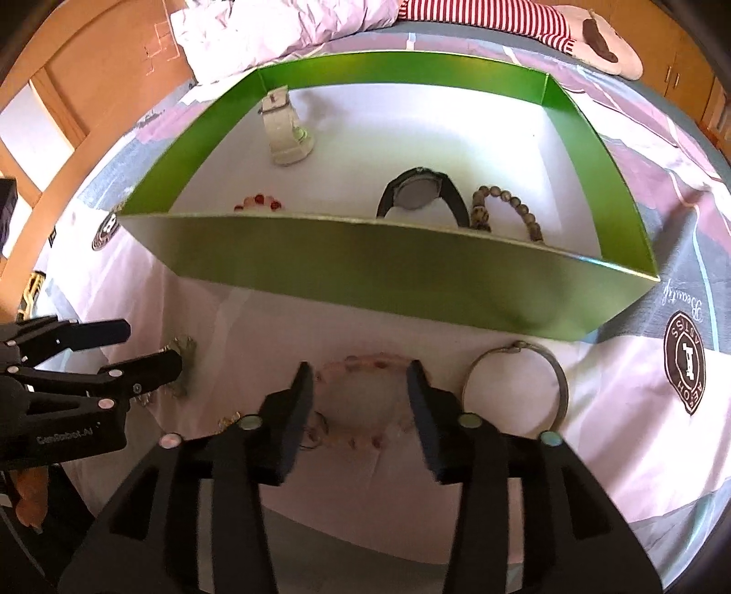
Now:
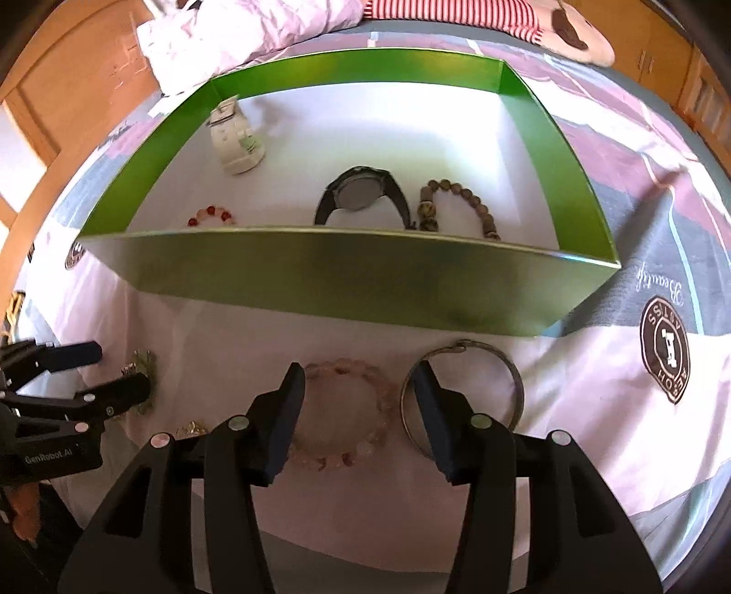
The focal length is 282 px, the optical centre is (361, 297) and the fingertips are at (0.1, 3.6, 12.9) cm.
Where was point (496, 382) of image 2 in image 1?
[542, 383]
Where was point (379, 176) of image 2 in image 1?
[438, 178]
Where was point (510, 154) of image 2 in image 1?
[553, 165]
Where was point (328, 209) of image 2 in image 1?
[386, 207]
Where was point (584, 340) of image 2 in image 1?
[617, 347]
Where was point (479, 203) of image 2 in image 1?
[527, 211]
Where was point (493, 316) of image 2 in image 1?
[540, 319]
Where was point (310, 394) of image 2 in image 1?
[347, 385]
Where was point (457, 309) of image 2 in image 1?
[507, 310]
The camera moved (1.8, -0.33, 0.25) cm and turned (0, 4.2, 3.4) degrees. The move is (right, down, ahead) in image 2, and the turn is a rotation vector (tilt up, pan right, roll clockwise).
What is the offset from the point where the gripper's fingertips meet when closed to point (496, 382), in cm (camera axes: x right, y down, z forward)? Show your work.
Match in image 1: (542, 383)
Lens distortion: too large to triangulate
Estimated depth ≈ 11.9 cm
Right of the camera ≈ 6.4 cm
Down from the camera ≈ 4.1 cm
From the fingertips = (right, down, depth) - fingertips = (6.4, 4.1, 11.9) - (0.1, 3.6, 12.9) = (6.3, 0.5, -1.0) cm
Would closing now pinch that exact spot? no
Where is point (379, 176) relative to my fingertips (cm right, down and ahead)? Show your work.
Match in image 1: (438, 178)
Lens distortion: too large to triangulate
Estimated depth ≈ 15.0 cm
Right of the camera ≈ 1.1 cm
Down from the camera ≈ -6.9 cm
From the fingertips = (right, down, depth) - fingertips = (1.1, -6.9, 15.0) - (0.1, 3.6, 12.9) = (1.0, -10.5, 2.1) cm
Would closing now pinch that exact spot? no
